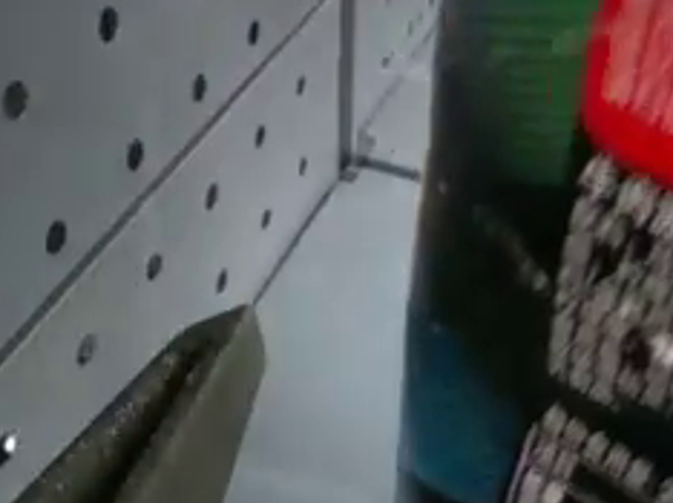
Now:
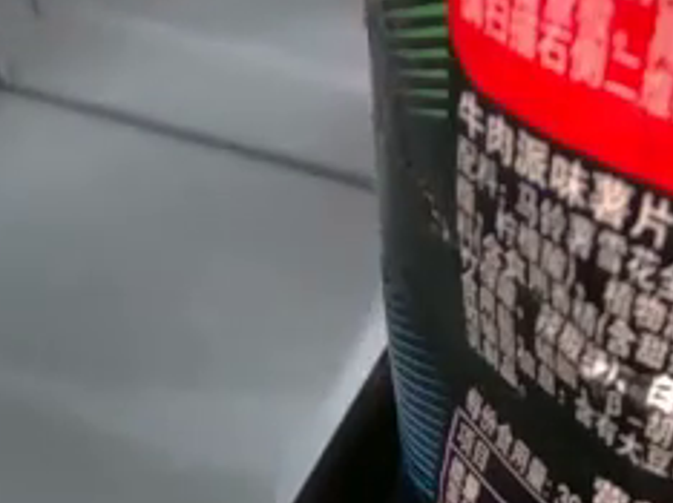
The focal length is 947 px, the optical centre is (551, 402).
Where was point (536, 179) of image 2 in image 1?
moved
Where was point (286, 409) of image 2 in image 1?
out of view
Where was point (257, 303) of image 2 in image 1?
out of view
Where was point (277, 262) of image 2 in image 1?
out of view
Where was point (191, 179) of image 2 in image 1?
hidden
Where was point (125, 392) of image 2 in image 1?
out of view
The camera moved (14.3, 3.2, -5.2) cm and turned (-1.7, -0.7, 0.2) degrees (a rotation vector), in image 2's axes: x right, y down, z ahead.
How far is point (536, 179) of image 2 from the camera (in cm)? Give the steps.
Match in image 1: it moved, so can't triangulate
Depth by eye ≈ 5.3 cm
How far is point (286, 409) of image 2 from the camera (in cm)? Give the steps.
Match in image 1: out of view, so can't triangulate
Depth by eye ≈ 26.3 cm
